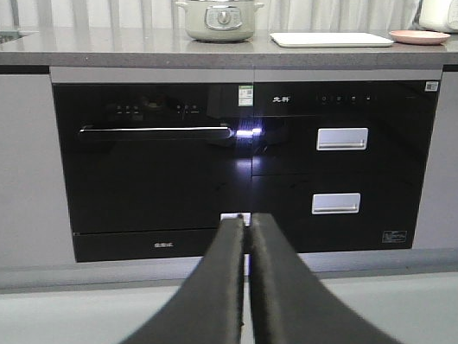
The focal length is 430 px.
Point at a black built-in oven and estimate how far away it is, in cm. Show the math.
Position in the image: (323, 155)
Edges: (64, 172), (423, 168)
Span in pixels = sqrt((423 - 64)^2 + (172 - 168)^2) = 359 px
True span: about 115.7 cm
Distance from the camera = focal length * true span / span in pixels = 430 * 115.7 / 359 = 138.6 cm
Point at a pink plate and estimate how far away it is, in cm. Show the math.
Position in the image: (410, 37)
Edges: (392, 37), (448, 37)
Span in pixels = 448 - 392 = 56 px
True span: about 17.7 cm
Distance from the camera = focal length * true span / span in pixels = 430 * 17.7 / 56 = 135.9 cm
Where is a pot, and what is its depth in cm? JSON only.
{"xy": [215, 20], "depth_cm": 136.1}
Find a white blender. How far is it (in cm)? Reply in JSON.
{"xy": [452, 8], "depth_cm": 166.6}
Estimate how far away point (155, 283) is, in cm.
149.8
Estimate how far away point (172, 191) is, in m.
1.373
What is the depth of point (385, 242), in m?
1.533
